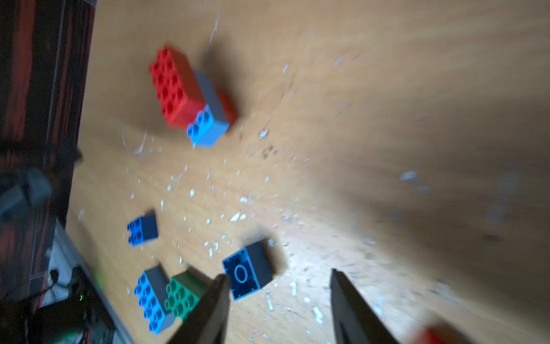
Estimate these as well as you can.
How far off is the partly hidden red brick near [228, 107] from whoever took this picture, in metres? 0.200 m
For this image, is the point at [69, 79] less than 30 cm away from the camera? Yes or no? no
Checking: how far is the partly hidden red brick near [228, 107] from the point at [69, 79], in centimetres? 54.8 cm
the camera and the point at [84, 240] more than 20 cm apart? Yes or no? yes
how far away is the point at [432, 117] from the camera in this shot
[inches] 4.7 in
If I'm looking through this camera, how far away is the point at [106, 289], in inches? 14.5 in
